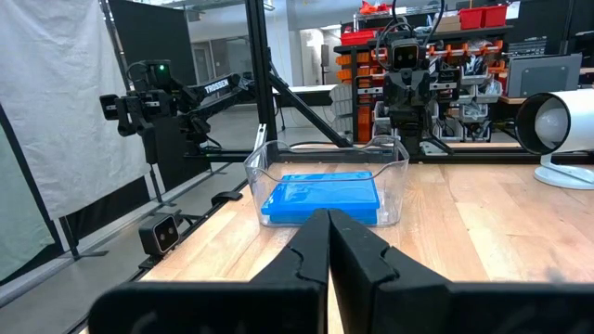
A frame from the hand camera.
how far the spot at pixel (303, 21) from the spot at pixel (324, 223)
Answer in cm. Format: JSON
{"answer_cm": 508.1}
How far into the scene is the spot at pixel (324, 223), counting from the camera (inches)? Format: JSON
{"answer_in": 3.6}
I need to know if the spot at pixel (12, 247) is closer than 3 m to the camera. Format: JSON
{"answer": true}
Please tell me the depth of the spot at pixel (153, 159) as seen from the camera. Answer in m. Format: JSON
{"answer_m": 0.780}
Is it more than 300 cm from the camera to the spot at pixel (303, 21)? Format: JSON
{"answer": true}
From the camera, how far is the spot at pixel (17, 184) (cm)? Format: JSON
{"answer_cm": 181.8}
